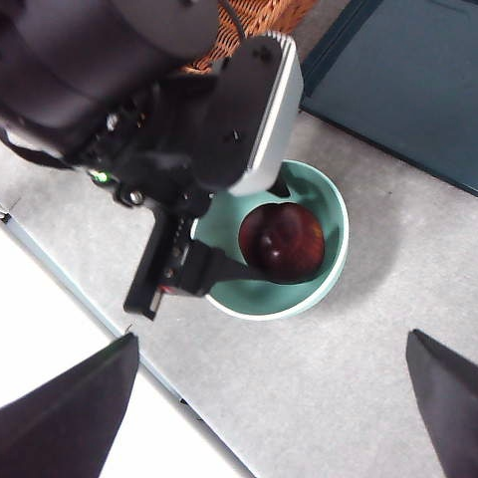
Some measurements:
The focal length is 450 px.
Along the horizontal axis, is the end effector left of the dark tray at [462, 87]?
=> Yes
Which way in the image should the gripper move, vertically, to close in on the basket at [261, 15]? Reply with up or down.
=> Up
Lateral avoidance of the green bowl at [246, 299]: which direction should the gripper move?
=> Right
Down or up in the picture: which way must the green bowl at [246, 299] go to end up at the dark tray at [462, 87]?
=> Up
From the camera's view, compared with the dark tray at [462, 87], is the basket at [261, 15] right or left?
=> Left
